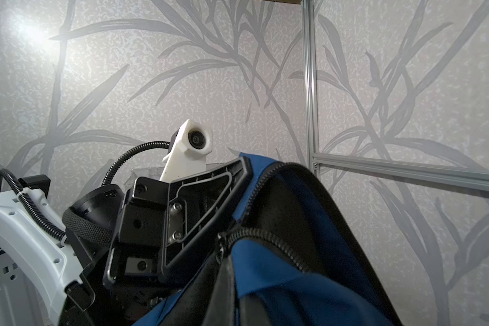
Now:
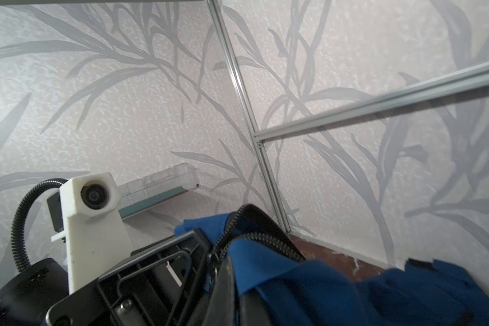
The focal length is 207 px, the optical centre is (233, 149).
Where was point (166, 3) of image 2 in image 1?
[262, 1]
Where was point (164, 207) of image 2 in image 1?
hidden
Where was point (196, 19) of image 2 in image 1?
[287, 23]
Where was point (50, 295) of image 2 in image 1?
moved
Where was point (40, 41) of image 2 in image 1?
[146, 20]
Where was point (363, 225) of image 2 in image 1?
[416, 299]
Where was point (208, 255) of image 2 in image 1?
moved
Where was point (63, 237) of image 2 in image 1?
moved
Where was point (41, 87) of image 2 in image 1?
[137, 61]
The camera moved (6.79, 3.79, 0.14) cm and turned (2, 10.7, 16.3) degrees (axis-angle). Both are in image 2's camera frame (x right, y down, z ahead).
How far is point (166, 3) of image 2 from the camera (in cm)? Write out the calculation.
Same point in image 1: (262, 1)
Lens distortion: small, but non-square pixels can throw off triangulation
Estimated depth ≈ 75.5 cm
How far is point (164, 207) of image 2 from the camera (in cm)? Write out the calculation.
Same point in image 1: hidden, so can't triangulate
Estimated depth ≈ 69.4 cm
